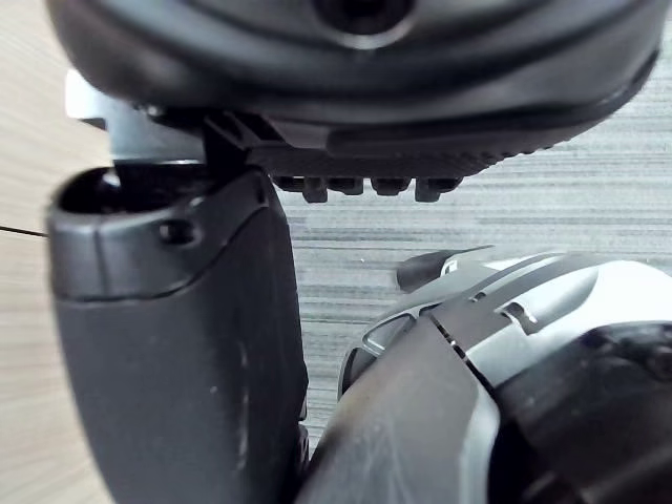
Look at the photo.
Measured in 3D, the distance from the point at <384, 358> to the point at <188, 440> is 2.1 in.
In camera coordinates, the point at <384, 358> has a depth of 3.6 in.
The point at <507, 342> has a depth from the camera of 2.6 in.
Of the point at <653, 153> and the point at <387, 396>, the camera is closer to the point at <387, 396>.
From the lens, the point at <142, 344> is about 1.9 in away.
